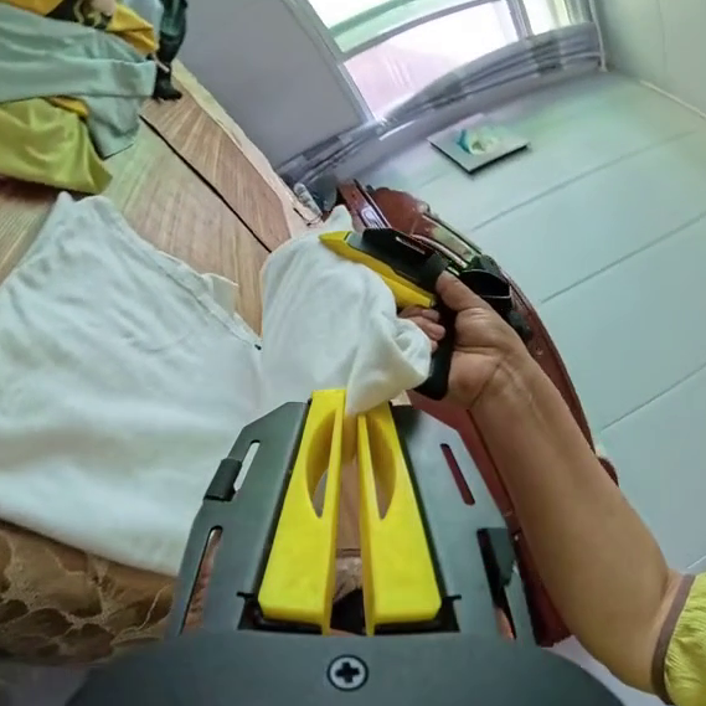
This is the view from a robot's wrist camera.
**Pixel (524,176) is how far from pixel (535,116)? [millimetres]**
roughly 1041 millimetres

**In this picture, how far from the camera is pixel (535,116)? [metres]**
roughly 2.731 metres

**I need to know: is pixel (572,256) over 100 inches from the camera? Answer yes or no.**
no

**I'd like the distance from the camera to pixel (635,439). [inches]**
roughly 53.1 inches

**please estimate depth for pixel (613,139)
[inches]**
roughly 87.6 inches

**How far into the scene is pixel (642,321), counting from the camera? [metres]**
roughly 1.572 metres

